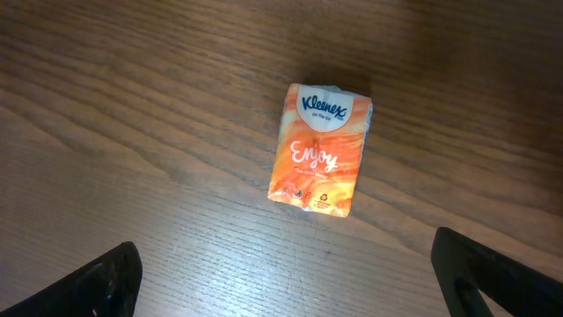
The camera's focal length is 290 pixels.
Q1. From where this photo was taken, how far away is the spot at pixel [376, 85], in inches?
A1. 7.7 inches

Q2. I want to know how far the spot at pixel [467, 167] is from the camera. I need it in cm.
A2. 19.1 centimetres

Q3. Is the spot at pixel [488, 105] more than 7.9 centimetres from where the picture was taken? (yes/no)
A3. yes

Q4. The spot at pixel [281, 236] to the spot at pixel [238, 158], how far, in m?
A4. 0.064 metres

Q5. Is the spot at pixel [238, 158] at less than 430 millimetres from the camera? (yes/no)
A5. yes

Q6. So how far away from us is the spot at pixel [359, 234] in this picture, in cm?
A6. 19.9 centimetres

